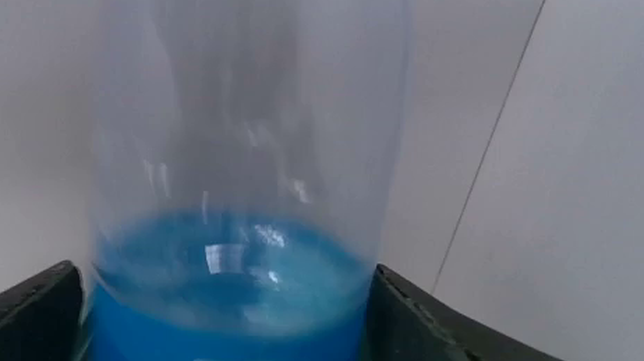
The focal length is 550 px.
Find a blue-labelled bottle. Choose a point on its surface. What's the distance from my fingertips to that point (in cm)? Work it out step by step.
Where the fingertips would meet: pixel (221, 276), depth ≈ 14.9 cm
Blue-labelled bottle: pixel (251, 71), depth ≈ 29.1 cm
Forward = object depth - fingertip depth = 29.1 - 14.9 = 14.2 cm
Right of the fingertips ≈ 1.0 cm
Down from the fingertips ≈ -9.3 cm
Total distance = sqrt(forward^2 + right^2 + down^2) = sqrt(14.2^2 + 1.0^2 + (-9.3)^2) = 17.0 cm
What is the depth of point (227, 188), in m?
0.330
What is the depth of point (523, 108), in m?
0.345
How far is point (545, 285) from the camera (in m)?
0.354
